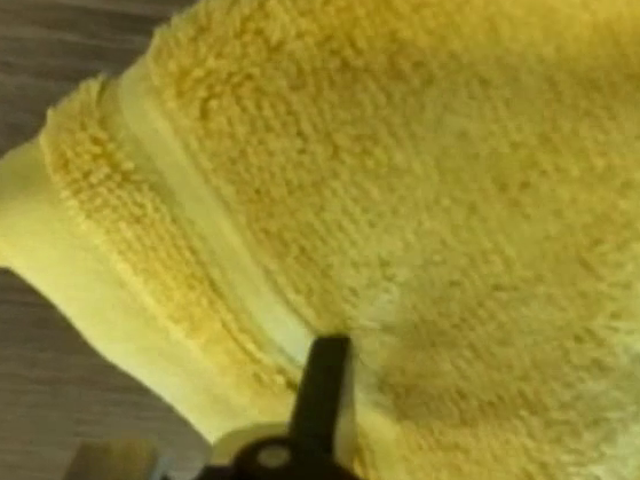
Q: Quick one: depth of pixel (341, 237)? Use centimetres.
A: approximately 14.9 centimeters
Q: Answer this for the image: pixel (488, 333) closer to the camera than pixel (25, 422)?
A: yes
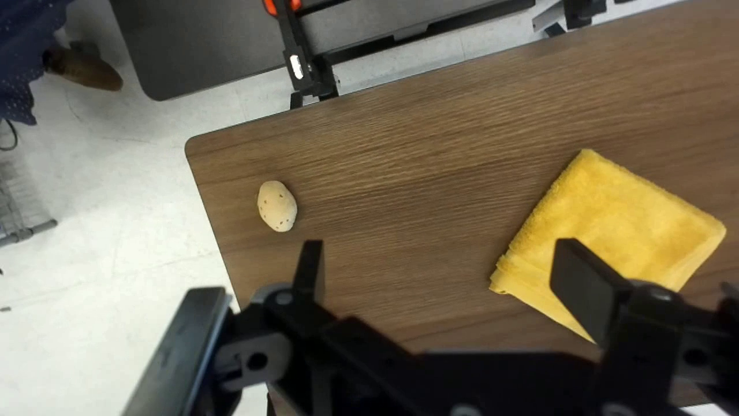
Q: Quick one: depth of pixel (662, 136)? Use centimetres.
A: approximately 42.0 centimeters
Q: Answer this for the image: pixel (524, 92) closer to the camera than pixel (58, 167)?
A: yes
